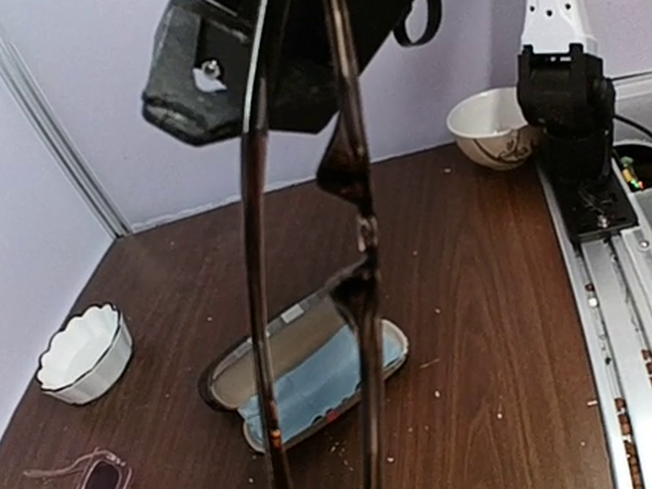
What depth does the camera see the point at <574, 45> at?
38.3 cm
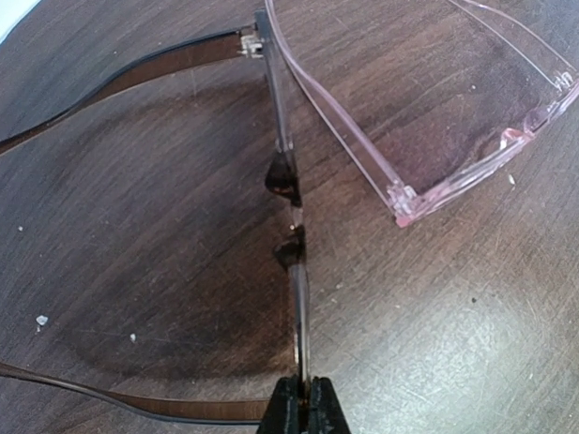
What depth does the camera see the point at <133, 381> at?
12.0 cm
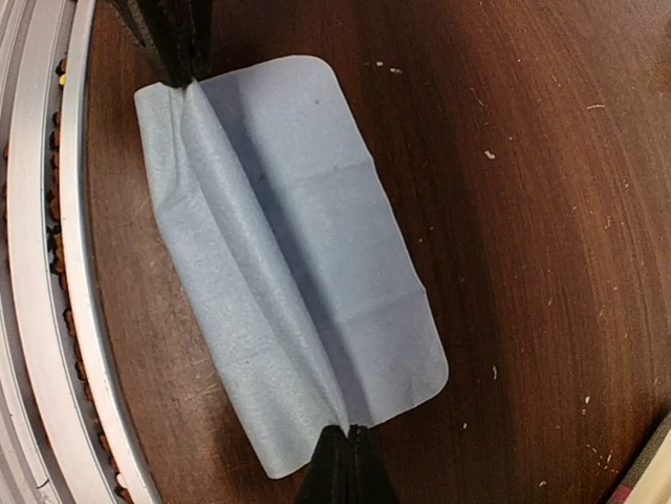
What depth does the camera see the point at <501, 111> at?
13.5 cm
